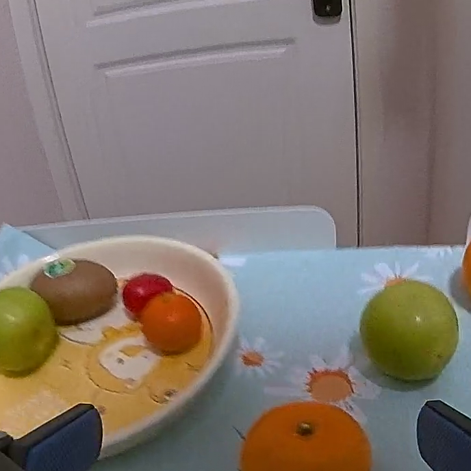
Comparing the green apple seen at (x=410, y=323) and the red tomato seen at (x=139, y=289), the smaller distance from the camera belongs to the green apple.
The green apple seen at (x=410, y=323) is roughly 5.4 centimeters across.
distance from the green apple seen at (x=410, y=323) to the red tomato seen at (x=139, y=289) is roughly 17.4 centimeters
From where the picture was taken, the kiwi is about 32.9 centimeters away.
